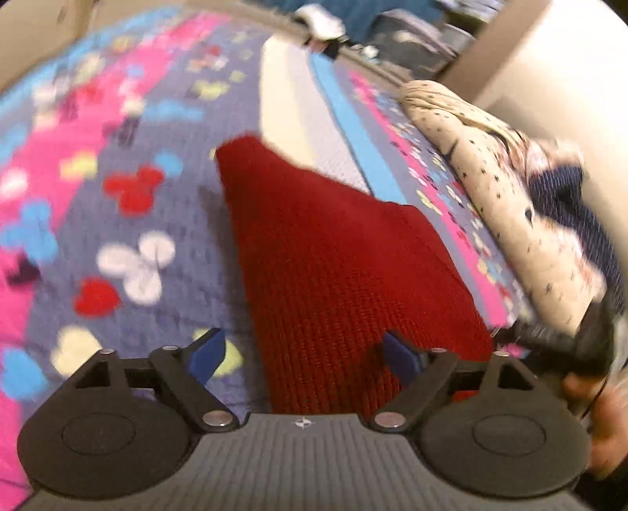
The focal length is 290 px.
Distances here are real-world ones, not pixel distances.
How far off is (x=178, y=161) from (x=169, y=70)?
1.025ft

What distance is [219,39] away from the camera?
70.0cm

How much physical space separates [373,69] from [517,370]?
2.213m

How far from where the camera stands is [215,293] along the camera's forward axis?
23.0cm

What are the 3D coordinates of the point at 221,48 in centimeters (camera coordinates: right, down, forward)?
(-24.2, -61.6, 64.8)

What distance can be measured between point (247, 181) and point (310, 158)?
246 millimetres

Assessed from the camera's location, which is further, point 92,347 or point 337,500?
point 92,347

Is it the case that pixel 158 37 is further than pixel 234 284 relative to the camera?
Yes

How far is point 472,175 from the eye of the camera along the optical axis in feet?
2.840

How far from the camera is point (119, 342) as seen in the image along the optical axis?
0.167 metres

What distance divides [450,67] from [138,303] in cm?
255.5

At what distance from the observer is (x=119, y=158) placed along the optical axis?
258 millimetres

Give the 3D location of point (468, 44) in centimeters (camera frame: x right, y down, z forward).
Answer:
(129.6, -173.9, 156.6)

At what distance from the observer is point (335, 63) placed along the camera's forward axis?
49.01 inches

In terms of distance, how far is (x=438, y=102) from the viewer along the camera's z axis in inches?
42.84

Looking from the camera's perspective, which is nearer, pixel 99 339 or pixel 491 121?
pixel 99 339

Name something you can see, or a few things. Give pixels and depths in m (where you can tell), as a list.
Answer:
- dark blue cloth [568, 204]
- patterned bedspread [117, 196]: 0.233 m
- bundled star-print duvet [490, 188]: 0.806 m
- red knit garment [334, 259]

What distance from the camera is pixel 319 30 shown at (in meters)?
1.438
